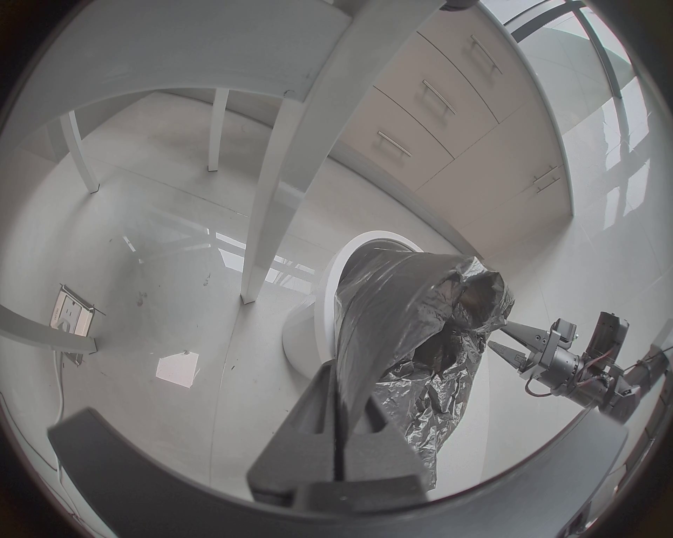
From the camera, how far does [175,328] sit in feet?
0.804

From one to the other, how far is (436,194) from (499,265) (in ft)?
2.325

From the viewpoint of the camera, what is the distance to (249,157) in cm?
48.3

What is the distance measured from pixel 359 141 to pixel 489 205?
0.678 meters

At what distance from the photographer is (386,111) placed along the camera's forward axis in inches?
18.31

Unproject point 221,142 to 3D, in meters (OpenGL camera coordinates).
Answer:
(-0.378, 0.412, -0.447)

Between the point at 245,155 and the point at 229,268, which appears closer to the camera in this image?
the point at 229,268

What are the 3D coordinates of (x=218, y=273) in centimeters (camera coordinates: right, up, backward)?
(-24.2, -0.8, -32.6)

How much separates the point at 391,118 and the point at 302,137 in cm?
63.7

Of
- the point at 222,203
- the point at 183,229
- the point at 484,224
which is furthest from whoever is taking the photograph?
the point at 484,224

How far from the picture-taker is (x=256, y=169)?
0.479m

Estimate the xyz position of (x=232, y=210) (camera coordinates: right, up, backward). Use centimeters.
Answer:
(-26.0, 14.6, -39.7)

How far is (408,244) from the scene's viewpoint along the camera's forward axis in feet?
0.847

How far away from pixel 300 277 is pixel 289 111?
0.374m

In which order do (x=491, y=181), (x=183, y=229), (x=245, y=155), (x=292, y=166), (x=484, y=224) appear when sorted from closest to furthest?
1. (x=292, y=166)
2. (x=183, y=229)
3. (x=245, y=155)
4. (x=491, y=181)
5. (x=484, y=224)

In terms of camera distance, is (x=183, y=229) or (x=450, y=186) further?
(x=450, y=186)

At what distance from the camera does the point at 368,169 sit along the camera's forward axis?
72.5 centimetres

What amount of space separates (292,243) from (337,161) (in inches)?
19.59

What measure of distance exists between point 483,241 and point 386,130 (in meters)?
0.852

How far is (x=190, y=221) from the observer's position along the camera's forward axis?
32.9 cm

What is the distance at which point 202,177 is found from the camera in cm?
37.7

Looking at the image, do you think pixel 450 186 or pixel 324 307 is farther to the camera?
pixel 450 186

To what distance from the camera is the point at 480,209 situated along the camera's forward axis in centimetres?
71.6
